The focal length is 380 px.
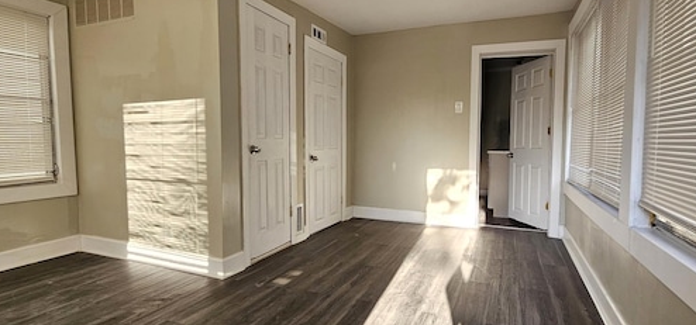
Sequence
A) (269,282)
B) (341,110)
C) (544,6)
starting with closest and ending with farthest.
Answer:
(269,282) < (544,6) < (341,110)

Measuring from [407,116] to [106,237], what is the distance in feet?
11.2

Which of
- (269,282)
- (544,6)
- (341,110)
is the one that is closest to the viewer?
(269,282)

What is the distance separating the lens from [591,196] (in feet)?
9.01

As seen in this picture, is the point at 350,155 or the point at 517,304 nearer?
the point at 517,304

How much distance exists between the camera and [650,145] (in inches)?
67.4

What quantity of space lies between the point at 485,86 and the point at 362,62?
3.13 meters

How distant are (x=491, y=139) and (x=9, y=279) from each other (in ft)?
22.2

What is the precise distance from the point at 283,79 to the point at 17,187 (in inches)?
93.2

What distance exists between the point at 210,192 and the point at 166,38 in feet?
4.12

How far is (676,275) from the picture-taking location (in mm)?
1326

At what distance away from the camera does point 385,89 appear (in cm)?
479

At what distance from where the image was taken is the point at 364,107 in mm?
4934

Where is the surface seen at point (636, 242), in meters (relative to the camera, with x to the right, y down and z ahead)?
(1.32, 0.37, 1.72)

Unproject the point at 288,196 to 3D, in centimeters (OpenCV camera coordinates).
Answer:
(-57, 33, 366)

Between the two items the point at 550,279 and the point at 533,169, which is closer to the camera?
the point at 550,279

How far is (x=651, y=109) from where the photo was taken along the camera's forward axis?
170 centimetres

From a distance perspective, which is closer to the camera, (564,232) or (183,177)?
(183,177)

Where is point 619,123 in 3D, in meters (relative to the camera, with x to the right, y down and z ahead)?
(1.54, -0.22, 2.13)

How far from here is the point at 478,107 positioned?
4.32 m

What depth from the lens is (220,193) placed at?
2880mm

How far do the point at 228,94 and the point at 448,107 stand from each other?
8.61ft

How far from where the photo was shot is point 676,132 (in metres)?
1.46
